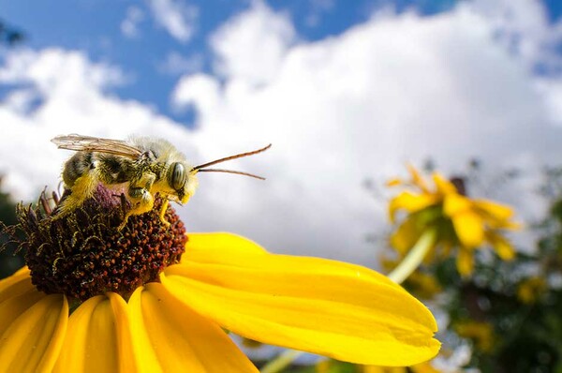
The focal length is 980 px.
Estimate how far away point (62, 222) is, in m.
0.09
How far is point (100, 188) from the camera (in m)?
0.09
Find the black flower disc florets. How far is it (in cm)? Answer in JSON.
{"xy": [98, 246], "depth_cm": 8.9}
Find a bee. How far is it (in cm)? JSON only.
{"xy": [132, 171], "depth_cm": 8.9}
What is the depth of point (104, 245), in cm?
8.9
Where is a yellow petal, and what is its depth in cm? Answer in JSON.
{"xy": [307, 305], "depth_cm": 8.3}
